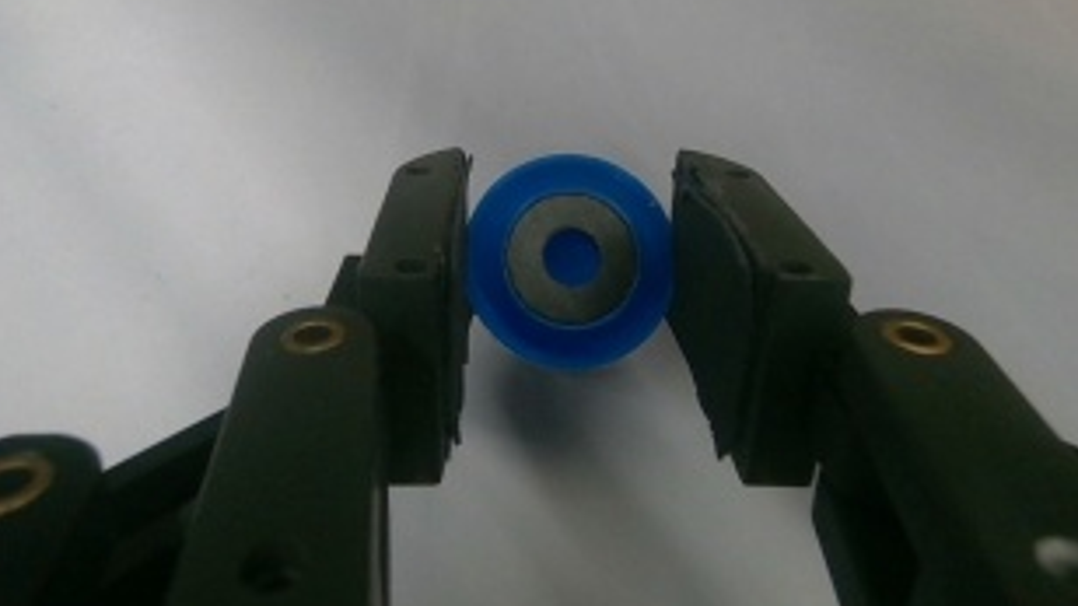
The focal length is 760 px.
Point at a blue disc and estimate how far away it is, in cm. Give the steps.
Pixel: (568, 225)
Opposite edges: (570, 155), (570, 369)
Size in the image = 369 - 155 = 214 px
Actual size ≈ 2.5 cm
Distance = focal length × actual size / size in the image = 760 × 2.5 / 214 = 8.9 cm
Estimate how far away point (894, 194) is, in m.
0.138
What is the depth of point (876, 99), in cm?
14.8
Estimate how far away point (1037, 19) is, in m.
0.158
